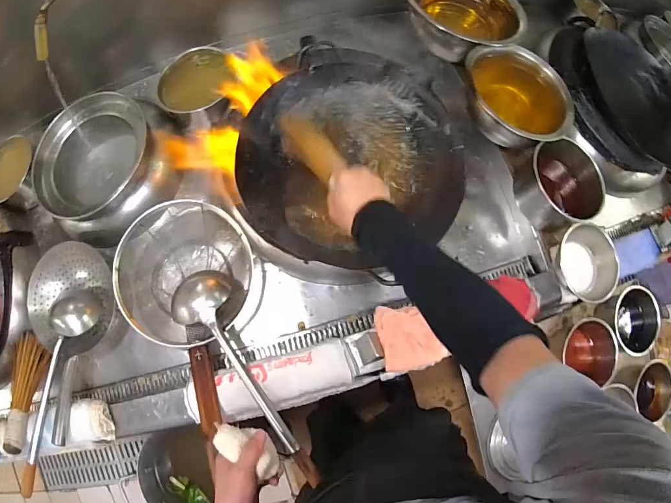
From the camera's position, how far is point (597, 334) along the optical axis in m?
0.740

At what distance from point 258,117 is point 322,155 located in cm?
16.1

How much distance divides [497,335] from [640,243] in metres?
0.722

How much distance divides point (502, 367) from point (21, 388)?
93.7cm

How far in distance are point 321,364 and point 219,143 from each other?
0.461m

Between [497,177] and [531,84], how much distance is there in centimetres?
24.6

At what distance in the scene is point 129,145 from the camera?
850mm

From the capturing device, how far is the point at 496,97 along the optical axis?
0.859 metres

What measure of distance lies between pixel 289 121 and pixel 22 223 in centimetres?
74.4

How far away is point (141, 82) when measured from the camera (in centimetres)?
96.8

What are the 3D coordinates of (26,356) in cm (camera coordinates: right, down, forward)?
(-71.0, 23.1, 69.9)

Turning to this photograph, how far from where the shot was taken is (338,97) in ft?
2.701

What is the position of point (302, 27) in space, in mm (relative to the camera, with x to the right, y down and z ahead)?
(-83, -634, 1005)

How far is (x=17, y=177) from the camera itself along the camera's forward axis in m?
0.808

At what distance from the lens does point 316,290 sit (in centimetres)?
84.3

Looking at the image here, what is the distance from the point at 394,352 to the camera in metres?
0.732

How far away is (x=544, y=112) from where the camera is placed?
801 millimetres

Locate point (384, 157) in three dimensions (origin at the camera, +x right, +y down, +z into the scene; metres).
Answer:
(0.103, -0.197, 0.822)
